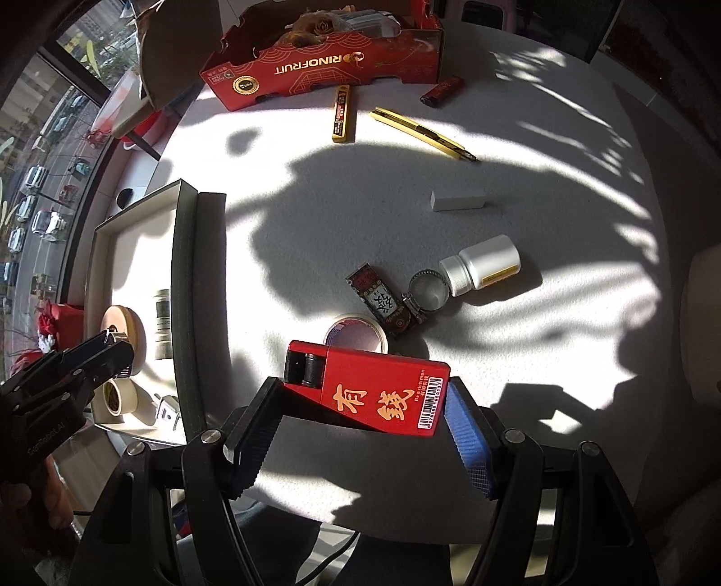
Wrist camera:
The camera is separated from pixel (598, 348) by 20.4 cm.
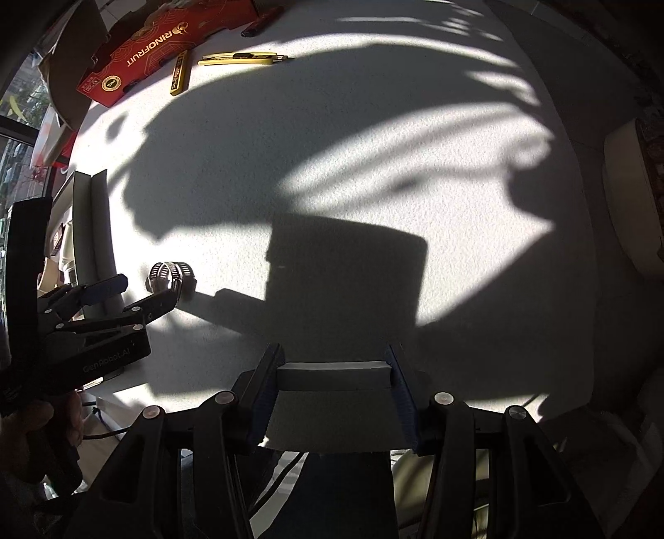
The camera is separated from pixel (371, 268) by 18.9 cm.
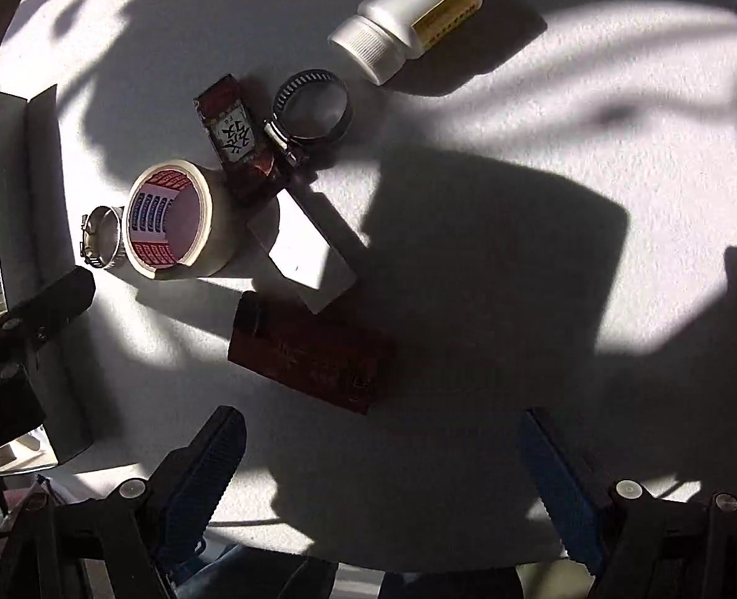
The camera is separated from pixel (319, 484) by 17.3 cm.
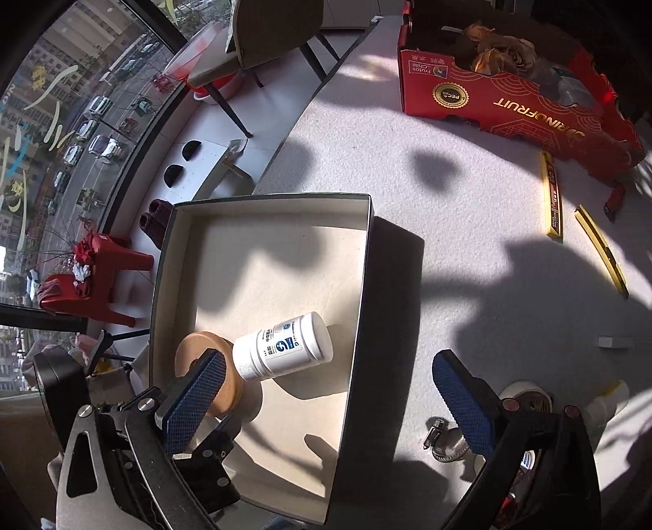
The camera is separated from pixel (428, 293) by 18.7 cm.
